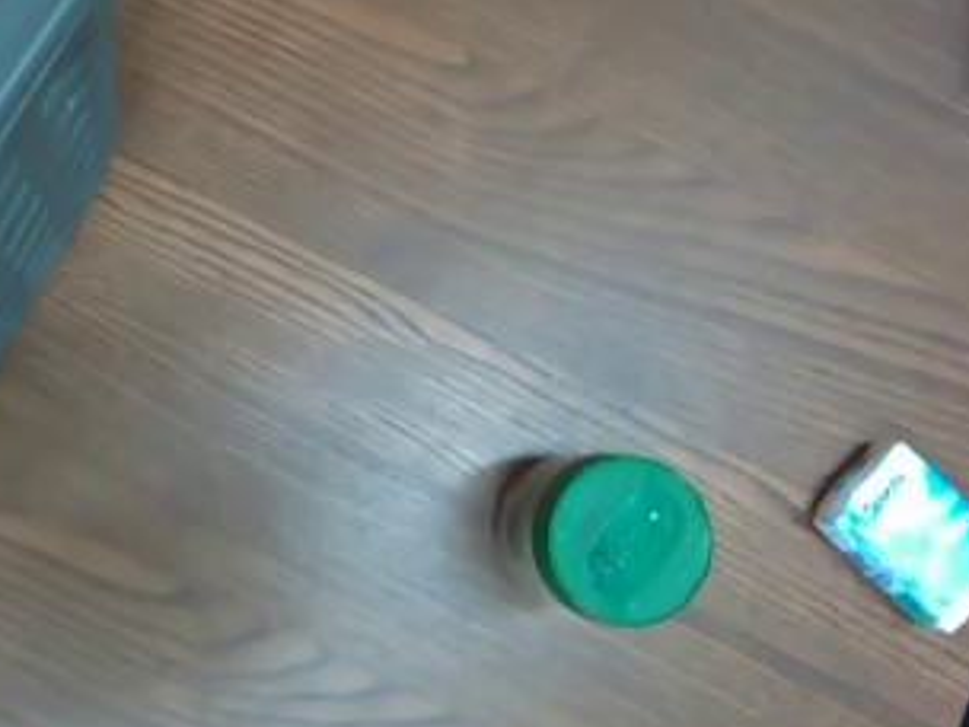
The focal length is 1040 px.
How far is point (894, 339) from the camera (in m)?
0.501
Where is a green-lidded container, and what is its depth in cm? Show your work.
Position in the image: (600, 514)
Opposite edges: (604, 457), (604, 623)
Span in the image = 623 - 457 = 166 px
Real span ~ 6.3 cm
Distance from the camera = focal length * real span / span in the image = 1040 * 6.3 / 166 = 39.5 cm
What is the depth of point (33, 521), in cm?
45.9
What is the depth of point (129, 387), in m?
0.468
